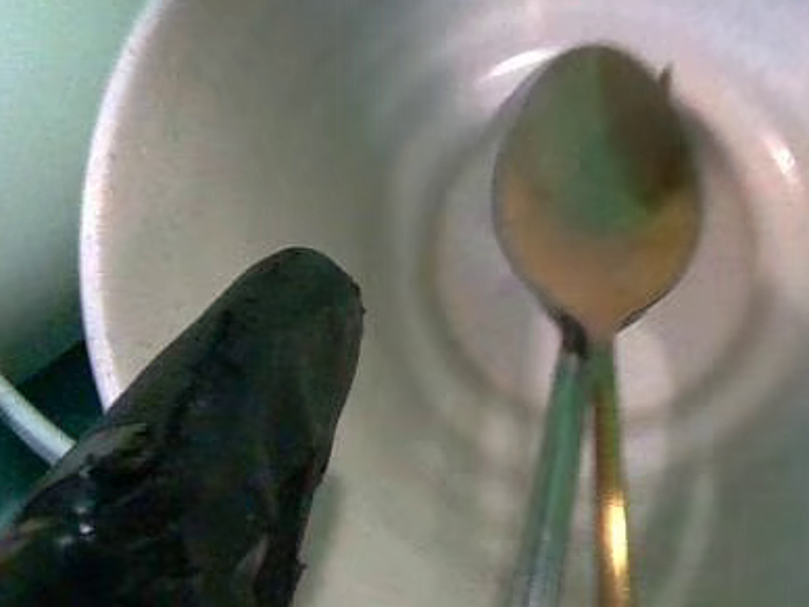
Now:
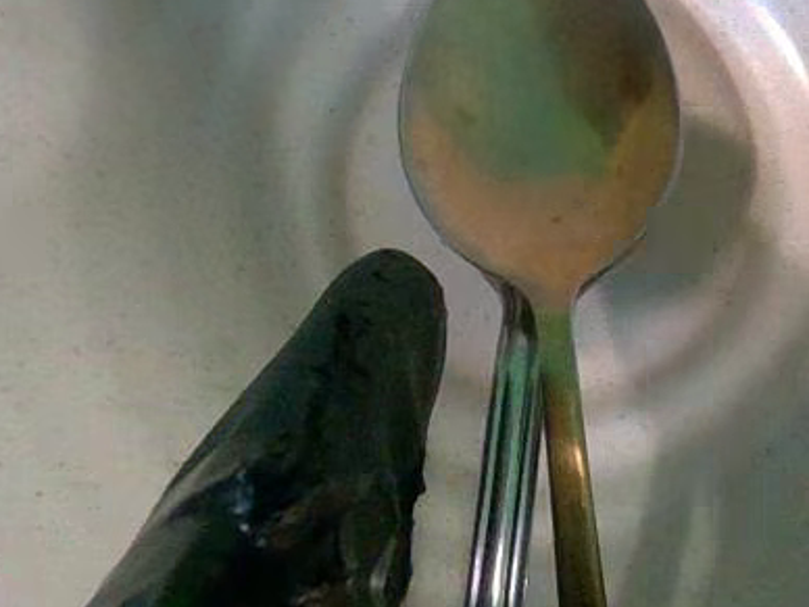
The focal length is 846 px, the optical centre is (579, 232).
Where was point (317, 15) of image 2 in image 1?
[430, 108]
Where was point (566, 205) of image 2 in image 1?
[608, 261]
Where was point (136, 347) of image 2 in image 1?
hidden
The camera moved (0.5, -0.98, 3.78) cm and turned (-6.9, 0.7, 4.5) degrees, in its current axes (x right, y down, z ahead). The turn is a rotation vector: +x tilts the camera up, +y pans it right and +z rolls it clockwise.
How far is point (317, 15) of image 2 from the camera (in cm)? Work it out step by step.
In image 1: (430, 108)
Lens distortion: small
Without the rotation = (430, 108) rotated by (6.9, -0.7, -4.5) degrees = (402, 14)
Parallax in x = 402 - 317 = 85 px
Pixels from centre = 402 - 579 = -177 px
Depth = (focal length × move right - pixels from centre × move ahead) / parallax = (846 × 0.5 - (-177) × 3.78) / 85 = (423 - (-669.06)) / 85 = 1092.06 / 85 = 12.8 cm
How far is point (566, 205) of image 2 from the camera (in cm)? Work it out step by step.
In image 1: (608, 261)
Lens distortion: small
Without the rotation = (608, 261) rotated by (6.9, -0.7, -4.5) degrees = (596, 157)
Parallax in y = 157 - 205 = -48 px
Pixels from centre = 157 - 232 = -75 px
Depth = (focal length × move down - pixels from centre × move ahead) / parallax = (846 × (-0.98) - (-75) × 3.78) / (-48) = (-829.08 - (-283.5)) / (-48) = -545.58 / (-48) = 11.4 cm
